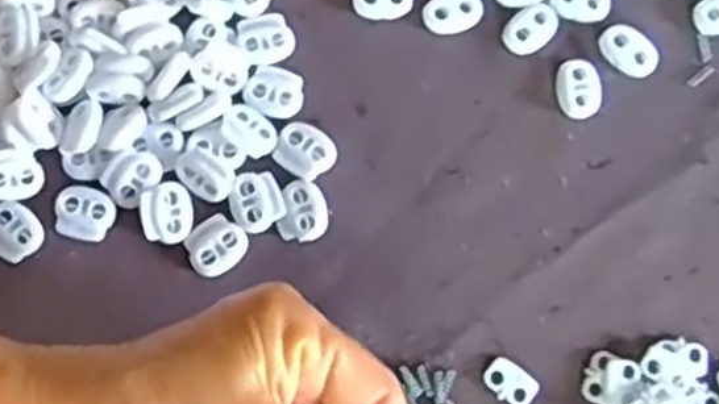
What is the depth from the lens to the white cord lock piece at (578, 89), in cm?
37.0
